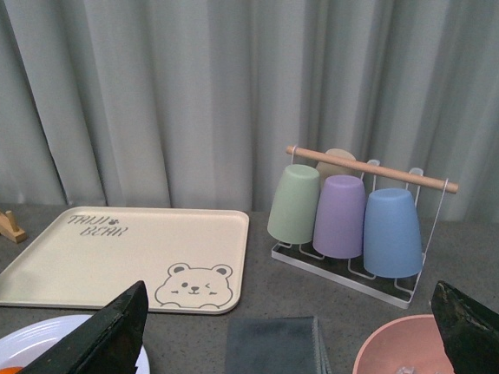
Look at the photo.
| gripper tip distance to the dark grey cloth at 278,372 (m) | 0.342 |
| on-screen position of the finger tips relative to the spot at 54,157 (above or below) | below |
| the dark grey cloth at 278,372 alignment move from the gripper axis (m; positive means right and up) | [0.018, -0.291] |
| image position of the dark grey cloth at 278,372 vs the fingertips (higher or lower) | lower |
